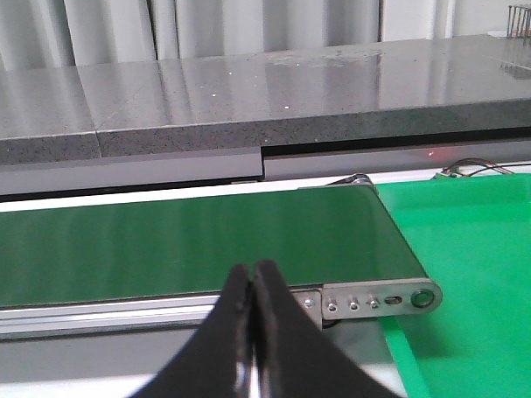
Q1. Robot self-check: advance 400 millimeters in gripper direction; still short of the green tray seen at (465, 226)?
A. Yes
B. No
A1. B

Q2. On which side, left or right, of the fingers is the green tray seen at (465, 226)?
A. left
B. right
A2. B

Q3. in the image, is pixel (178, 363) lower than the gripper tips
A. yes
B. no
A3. A

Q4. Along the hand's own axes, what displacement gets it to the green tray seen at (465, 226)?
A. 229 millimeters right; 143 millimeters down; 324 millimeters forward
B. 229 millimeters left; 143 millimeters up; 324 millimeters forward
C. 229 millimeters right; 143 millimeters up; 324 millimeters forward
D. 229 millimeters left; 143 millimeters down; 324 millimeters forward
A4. A

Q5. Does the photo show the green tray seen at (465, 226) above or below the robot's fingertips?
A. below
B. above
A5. B

